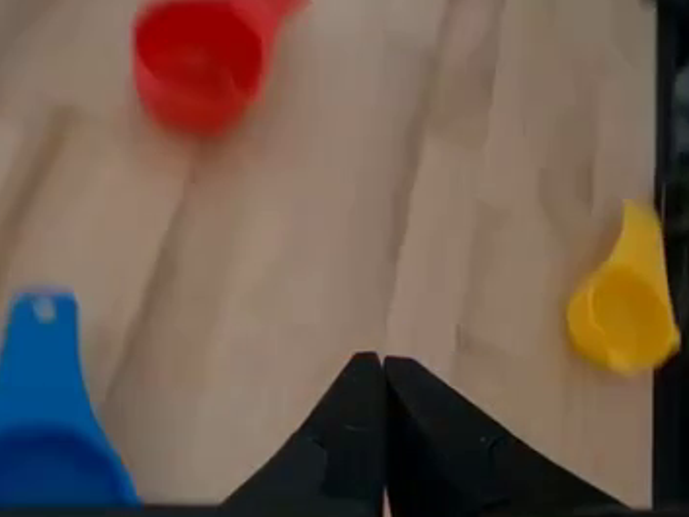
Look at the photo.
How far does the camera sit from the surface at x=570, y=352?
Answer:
42.5 cm
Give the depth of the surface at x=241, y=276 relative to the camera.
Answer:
36.2 cm
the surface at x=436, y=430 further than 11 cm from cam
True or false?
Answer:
false
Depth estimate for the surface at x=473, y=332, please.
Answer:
40.3 cm
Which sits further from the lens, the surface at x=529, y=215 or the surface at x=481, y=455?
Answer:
the surface at x=529, y=215
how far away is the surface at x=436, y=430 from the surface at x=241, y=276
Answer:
29.6 cm
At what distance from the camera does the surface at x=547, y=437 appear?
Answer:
39.5 cm
